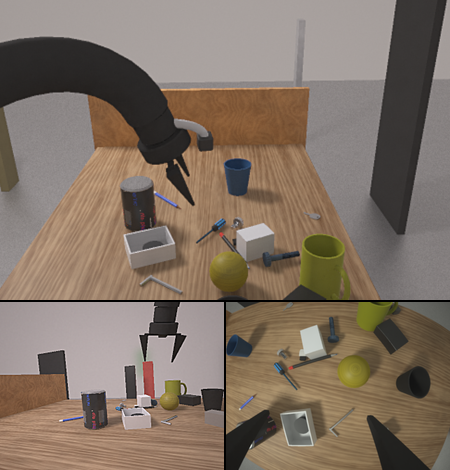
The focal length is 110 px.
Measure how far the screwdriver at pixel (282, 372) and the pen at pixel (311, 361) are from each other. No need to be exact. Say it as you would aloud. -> Nine centimetres
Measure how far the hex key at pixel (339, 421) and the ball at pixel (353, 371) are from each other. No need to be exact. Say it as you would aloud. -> Fourteen centimetres
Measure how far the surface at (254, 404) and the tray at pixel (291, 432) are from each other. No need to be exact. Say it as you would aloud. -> Sixteen centimetres
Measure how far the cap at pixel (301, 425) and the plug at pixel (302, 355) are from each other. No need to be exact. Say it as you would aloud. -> Eighteen centimetres
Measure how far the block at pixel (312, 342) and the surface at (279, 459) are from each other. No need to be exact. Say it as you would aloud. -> Thirty-eight centimetres
